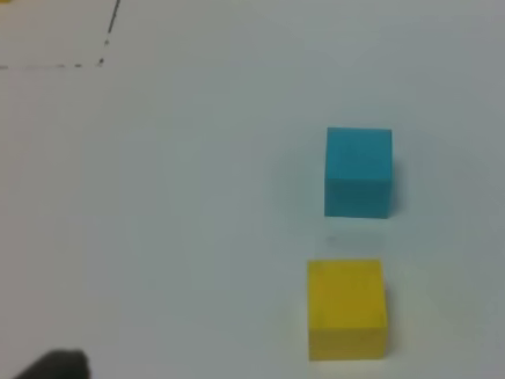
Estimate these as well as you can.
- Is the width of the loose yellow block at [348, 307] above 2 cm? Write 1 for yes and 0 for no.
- 1
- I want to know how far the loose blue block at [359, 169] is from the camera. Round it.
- 41 cm
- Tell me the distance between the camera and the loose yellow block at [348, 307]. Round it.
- 36 cm
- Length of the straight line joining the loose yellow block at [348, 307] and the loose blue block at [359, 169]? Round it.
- 9 cm
